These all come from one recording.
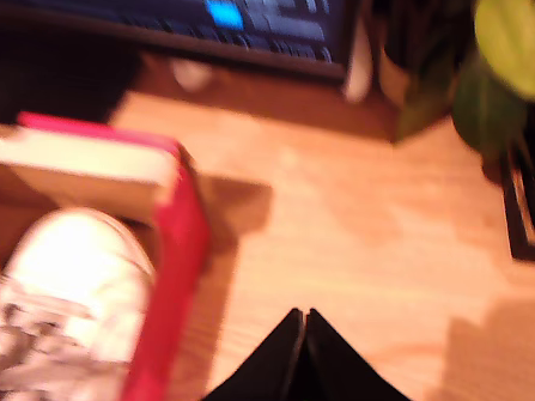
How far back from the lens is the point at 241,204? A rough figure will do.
approx. 39 centimetres
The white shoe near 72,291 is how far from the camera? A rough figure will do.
approx. 30 centimetres
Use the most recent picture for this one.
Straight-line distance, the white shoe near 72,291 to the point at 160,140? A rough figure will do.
approx. 9 centimetres
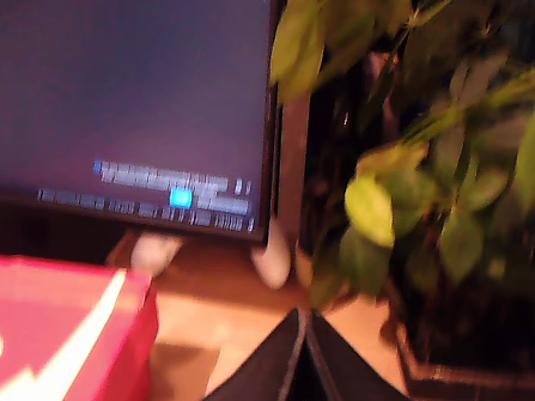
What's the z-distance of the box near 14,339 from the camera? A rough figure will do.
approx. 33 centimetres
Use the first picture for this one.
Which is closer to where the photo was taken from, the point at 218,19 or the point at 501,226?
the point at 218,19
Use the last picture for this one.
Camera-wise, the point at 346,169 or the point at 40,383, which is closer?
the point at 40,383
